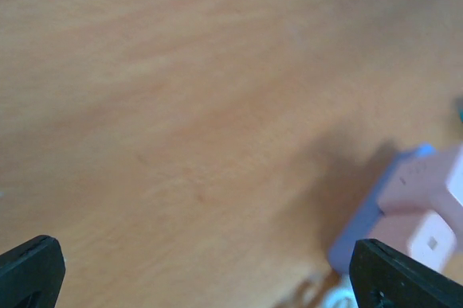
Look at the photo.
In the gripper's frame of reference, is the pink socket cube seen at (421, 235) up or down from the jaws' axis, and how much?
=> Down: 7.2 cm
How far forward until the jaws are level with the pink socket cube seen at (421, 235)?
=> 9.0 cm
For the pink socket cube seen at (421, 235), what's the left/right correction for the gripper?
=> Right: 14.2 cm
